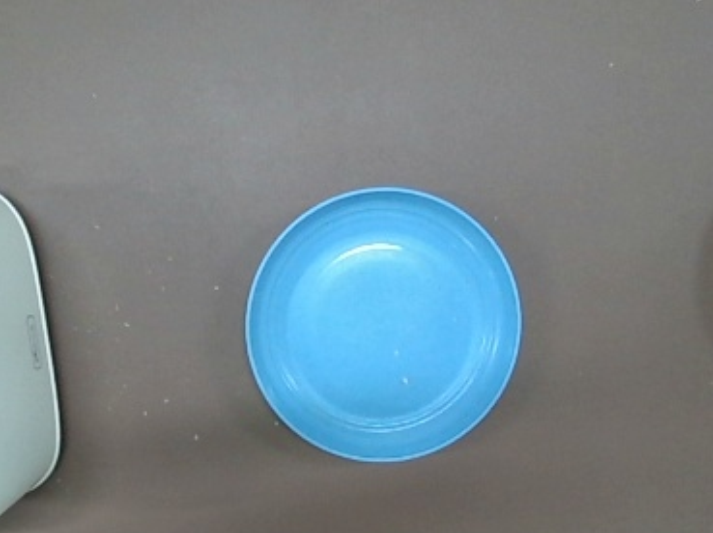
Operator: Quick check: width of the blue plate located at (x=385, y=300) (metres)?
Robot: 0.197 m
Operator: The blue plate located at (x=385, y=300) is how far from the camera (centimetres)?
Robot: 55.3 cm
